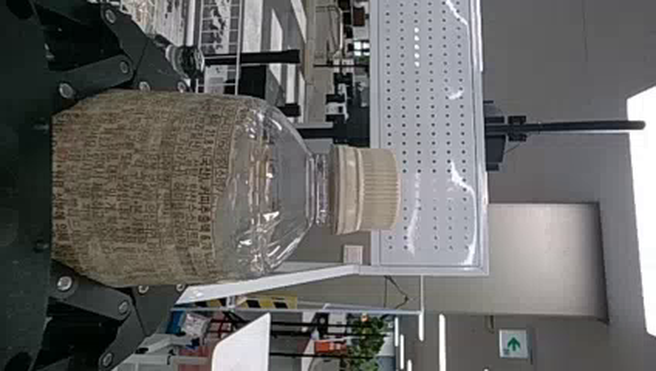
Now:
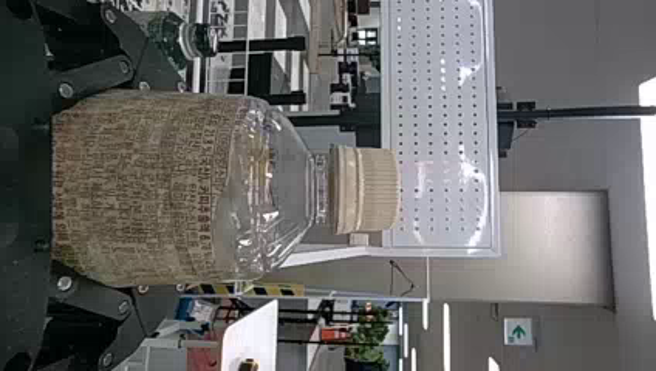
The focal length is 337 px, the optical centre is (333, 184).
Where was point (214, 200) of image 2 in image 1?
moved
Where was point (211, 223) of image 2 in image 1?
moved
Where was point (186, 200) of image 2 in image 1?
moved
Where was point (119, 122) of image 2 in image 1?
moved
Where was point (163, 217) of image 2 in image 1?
moved
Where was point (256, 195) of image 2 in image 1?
moved
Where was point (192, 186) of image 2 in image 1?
moved
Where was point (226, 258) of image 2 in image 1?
moved
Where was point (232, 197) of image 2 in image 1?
moved
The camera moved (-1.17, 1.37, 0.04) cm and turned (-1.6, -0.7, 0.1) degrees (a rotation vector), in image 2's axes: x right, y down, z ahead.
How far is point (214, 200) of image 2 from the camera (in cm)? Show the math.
Same point in image 1: it moved, so can't triangulate
Depth ≈ 8.9 cm
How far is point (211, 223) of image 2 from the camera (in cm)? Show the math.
Same point in image 1: it moved, so can't triangulate
Depth ≈ 9.0 cm
